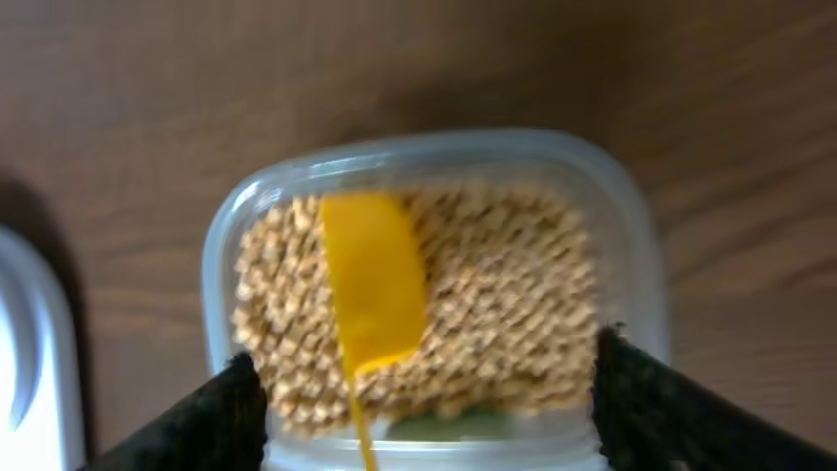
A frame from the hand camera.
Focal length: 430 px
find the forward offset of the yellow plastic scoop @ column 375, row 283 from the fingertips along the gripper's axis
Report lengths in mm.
57 mm
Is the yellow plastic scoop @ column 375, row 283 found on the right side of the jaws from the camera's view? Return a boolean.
false
